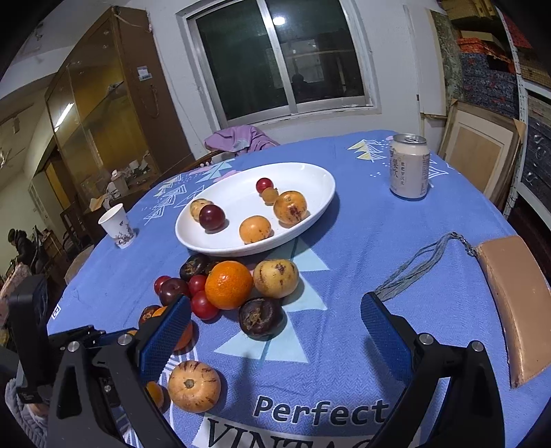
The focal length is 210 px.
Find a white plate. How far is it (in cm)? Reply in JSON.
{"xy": [236, 193], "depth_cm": 40.5}
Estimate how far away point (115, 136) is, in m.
1.051
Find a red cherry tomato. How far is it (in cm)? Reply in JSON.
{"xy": [201, 307], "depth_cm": 19.2}
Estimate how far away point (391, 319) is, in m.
0.080
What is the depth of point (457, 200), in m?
0.235
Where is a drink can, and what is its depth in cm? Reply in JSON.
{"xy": [410, 154], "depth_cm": 23.2}
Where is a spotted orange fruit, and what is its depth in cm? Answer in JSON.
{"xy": [228, 285], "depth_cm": 17.6}
